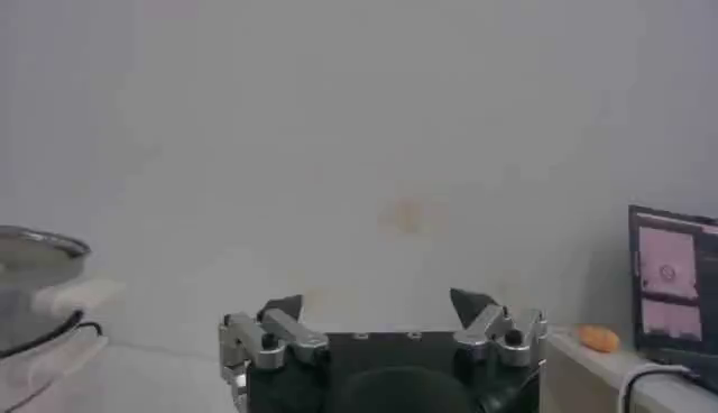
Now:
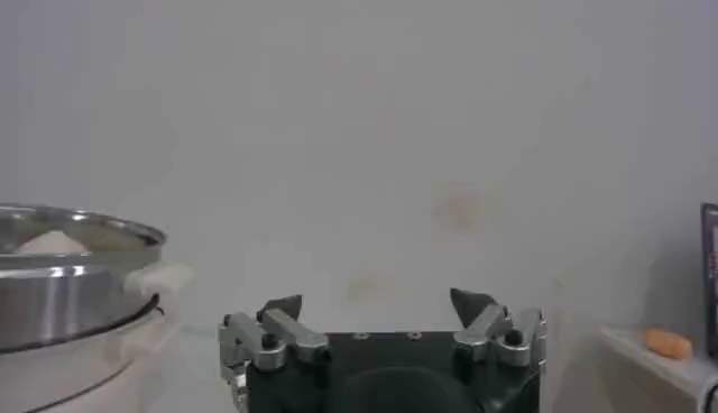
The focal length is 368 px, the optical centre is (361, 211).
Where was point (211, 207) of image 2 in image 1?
[151, 215]
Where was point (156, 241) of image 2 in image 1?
[80, 254]
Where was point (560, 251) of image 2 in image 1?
[502, 254]
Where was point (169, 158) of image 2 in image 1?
[105, 165]
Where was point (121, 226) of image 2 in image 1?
[40, 238]
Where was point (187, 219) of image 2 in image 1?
[126, 228]
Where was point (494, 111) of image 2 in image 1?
[437, 118]
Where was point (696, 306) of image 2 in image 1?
[624, 302]
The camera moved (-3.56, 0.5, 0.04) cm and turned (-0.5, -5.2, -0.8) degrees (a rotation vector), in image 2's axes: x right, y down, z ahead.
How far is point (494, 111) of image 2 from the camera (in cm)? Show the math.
Same point in image 1: (437, 118)
Lens distortion: small
With the camera's turn undone = (437, 118) rotated by (0.5, 5.2, 0.8) degrees = (474, 114)
Parallax in x = 474 - 494 = -20 px
Pixels from centre = 474 - 361 = 113 px
Depth = (focal length · move right - pixels from centre · move ahead) / parallax = (368 · (-3.56) - 113 · 0.04) / (-20) = (-1310.08 - 4.52) / (-20) = -1314.6 / (-20) = 65.7 cm
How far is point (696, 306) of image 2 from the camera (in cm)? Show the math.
Same point in image 1: (624, 302)
Lens distortion: small
With the camera's turn undone = (624, 302) rotated by (0.5, 5.2, 0.8) degrees = (676, 309)
Parallax in x = 676 - 696 = -20 px
Pixels from centre = 676 - 361 = 315 px
Depth = (focal length · move right - pixels from centre · move ahead) / parallax = (368 · (-3.56) - 315 · 0.04) / (-20) = (-1310.08 - 12.6) / (-20) = -1322.68 / (-20) = 66.1 cm
